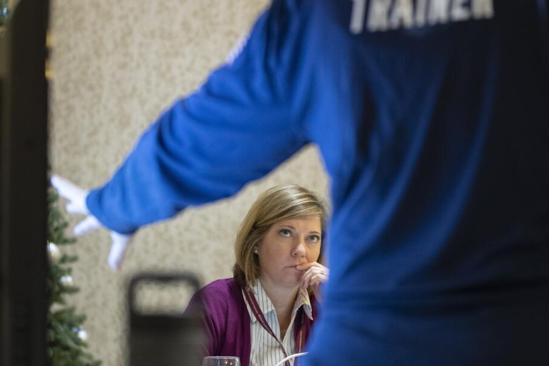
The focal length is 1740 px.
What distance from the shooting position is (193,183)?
2.17m

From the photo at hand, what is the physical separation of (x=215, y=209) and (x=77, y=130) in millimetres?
865

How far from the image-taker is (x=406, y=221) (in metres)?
1.59

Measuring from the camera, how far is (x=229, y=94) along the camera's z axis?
2.01 m

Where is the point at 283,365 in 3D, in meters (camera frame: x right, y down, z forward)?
(0.03, 0.57, 5.42)

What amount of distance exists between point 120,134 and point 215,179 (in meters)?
6.59

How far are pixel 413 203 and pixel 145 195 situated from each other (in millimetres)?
667

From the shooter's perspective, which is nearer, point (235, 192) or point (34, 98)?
point (34, 98)

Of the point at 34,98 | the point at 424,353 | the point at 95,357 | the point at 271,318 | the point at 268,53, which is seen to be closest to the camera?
the point at 34,98

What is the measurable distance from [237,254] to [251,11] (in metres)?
3.57

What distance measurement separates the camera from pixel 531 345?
1471 millimetres

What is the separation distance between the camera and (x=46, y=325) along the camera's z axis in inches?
49.6

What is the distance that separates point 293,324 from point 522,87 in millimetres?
4259

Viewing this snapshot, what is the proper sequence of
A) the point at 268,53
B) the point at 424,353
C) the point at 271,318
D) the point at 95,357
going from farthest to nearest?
the point at 95,357
the point at 271,318
the point at 268,53
the point at 424,353

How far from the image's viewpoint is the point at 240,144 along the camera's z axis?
209 centimetres

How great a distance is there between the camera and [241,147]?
2.10 metres

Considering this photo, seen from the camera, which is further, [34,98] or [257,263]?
[257,263]

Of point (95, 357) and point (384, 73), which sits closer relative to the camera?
point (384, 73)

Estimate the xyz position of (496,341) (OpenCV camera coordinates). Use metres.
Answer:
(0.19, 0.13, 1.48)

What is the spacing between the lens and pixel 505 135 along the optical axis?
152 cm

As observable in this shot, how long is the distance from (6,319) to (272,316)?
14.7ft

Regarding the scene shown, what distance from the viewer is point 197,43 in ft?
29.7

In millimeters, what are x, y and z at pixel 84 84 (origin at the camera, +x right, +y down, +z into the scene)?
(-941, -487, 8651)
